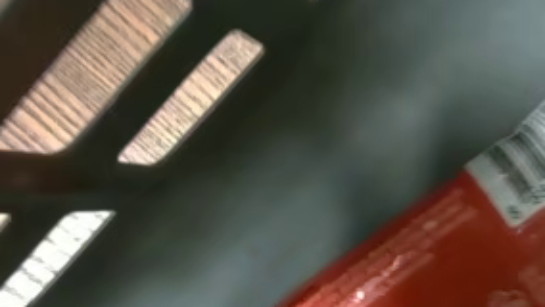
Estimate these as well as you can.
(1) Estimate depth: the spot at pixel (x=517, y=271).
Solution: 10.0 centimeters
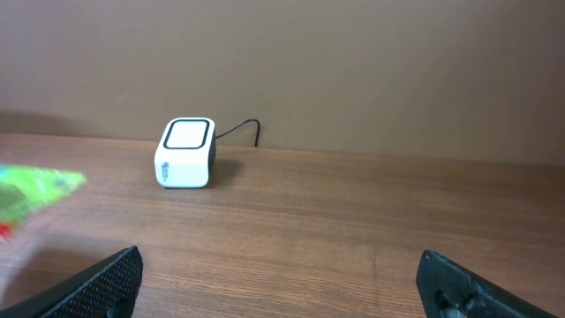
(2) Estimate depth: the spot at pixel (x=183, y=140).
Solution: 49.5 centimeters
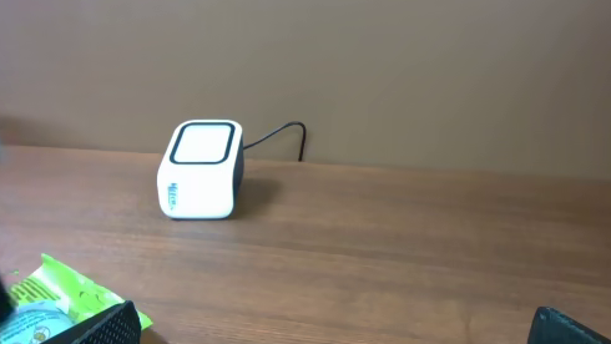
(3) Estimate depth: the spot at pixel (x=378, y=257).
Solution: 41.8 centimeters
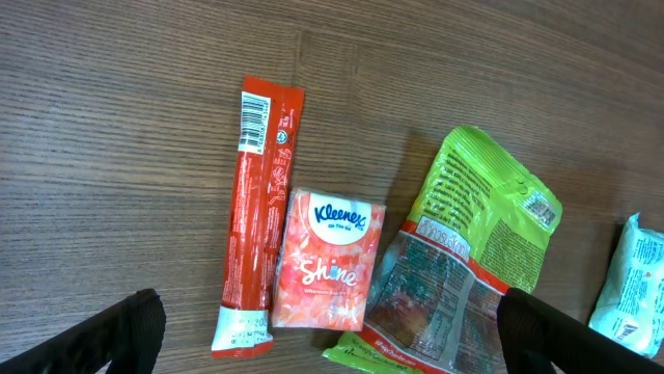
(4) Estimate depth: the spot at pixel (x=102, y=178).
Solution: 16.5 centimeters
